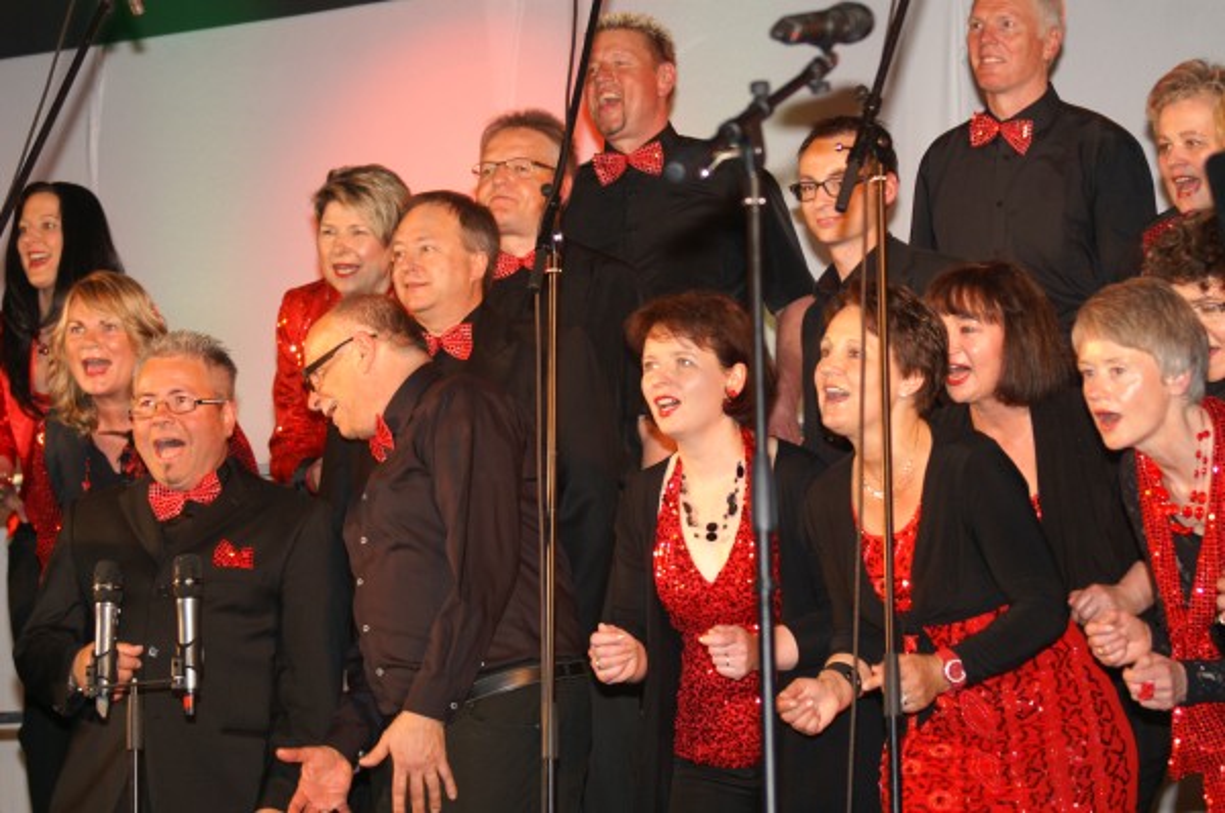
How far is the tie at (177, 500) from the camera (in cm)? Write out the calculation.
Opposite edges: (147, 499), (222, 487)
True span across the line of sight ≈ 11.8 cm
Apparent span = √((222 - 147)² + (499 - 487)²) = 76 px
Focal length ≈ 4300 px
Depth = focal length × true span / apparent span = 4300 × 11.8 / 76 = 667.6 cm
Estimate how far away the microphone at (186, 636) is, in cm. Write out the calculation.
Opposite edges: (187, 555), (186, 715)
True span across the line of sight ≈ 25.2 cm
Apparent span = √((187 - 186)² + (715 - 555)²) = 160 px
Depth = focal length × true span / apparent span = 4300 × 25.2 / 160 = 677.2 cm
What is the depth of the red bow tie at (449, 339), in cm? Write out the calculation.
Opposite edges: (425, 339), (473, 339)
True span across the line of sight ≈ 8.8 cm
Apparent span = 473 - 425 = 48 px
Depth = focal length × true span / apparent span = 4300 × 8.8 / 48 = 788.3 cm
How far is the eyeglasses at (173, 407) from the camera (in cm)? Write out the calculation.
Opposite edges: (130, 413), (226, 400)
True span across the line of sight ≈ 15.7 cm
Apparent span = √((226 - 130)² + (413 - 400)²) = 97 px
Depth = focal length × true span / apparent span = 4300 × 15.7 / 97 = 696.0 cm
